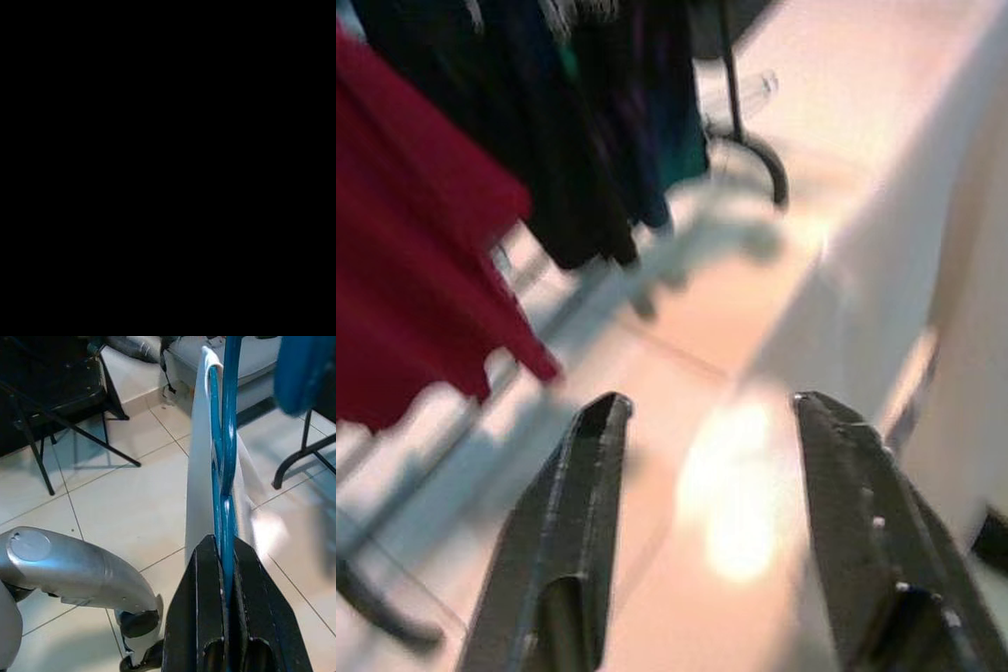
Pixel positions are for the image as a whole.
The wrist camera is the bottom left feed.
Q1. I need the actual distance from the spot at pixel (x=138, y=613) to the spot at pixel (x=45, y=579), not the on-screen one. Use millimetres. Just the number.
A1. 238

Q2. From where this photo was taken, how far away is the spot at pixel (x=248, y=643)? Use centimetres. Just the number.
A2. 6

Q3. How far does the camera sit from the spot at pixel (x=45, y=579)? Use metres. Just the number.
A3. 0.41

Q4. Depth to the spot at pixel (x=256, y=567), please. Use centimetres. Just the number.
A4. 8

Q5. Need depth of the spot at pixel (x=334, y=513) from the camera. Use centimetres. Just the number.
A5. 96

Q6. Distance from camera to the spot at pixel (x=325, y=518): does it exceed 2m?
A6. No.

